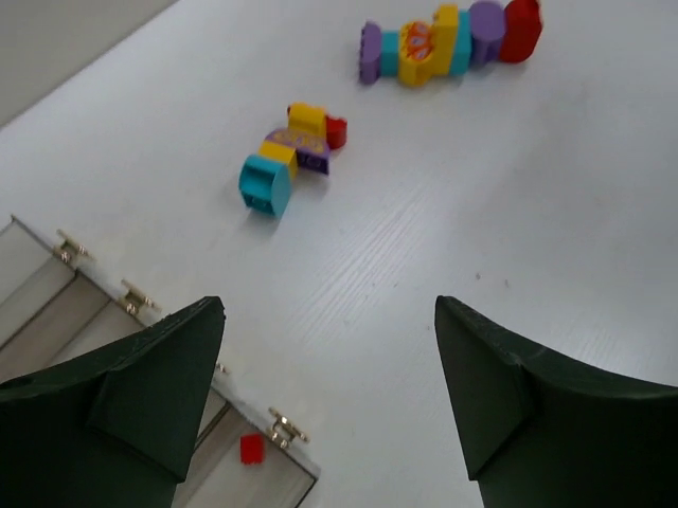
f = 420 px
Could you estimate how far the bench seen at x=309, y=149 is from the camera (mm)? Answer in JSON. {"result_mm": 384}
Could you estimate how far the spot at x=213, y=460 is from the camera (mm)? Answer in JSON. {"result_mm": 331}
Find the depth of the containers seen at x=42, y=286. (in mm) Answer in JSON. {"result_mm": 380}
Please tell me the depth of the spot at x=317, y=439 as seen from the camera. (in mm) Answer in JSON. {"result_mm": 338}
i need the depth for the spot at x=301, y=341
(in mm) Answer in JSON. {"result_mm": 367}
Need to know if the spot at x=93, y=487 is further from the camera than the spot at x=646, y=233. Answer in JSON. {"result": false}
